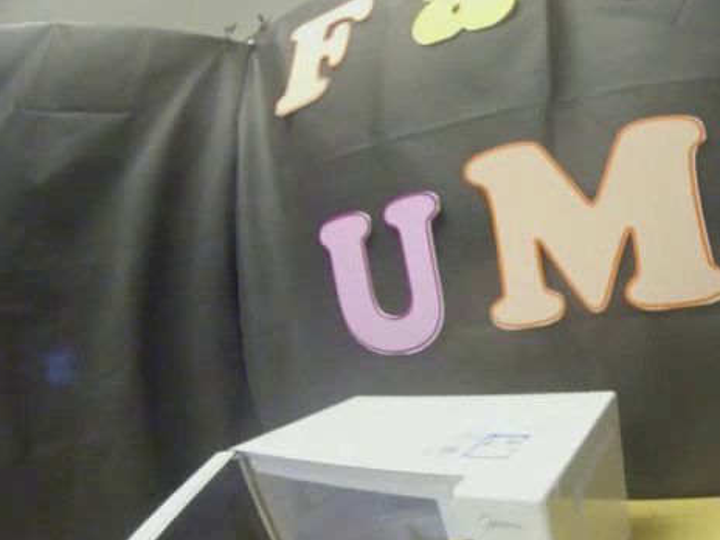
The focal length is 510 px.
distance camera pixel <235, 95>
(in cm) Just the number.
130.2
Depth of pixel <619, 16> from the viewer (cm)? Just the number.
62.7
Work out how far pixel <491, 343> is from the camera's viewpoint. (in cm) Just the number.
76.7
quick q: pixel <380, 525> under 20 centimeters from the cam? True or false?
False
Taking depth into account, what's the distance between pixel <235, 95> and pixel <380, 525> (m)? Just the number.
1.235
